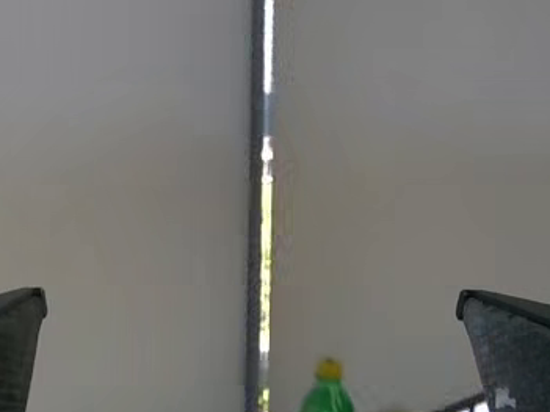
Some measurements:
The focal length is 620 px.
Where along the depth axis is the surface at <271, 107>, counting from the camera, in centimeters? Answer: 89.9
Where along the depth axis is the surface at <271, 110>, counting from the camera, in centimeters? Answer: 89.9
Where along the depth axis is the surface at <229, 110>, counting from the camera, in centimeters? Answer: 85.9
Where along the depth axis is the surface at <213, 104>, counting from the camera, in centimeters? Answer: 84.5
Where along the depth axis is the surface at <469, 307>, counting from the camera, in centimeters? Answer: 10.9
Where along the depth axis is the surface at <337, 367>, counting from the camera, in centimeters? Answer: 73.9
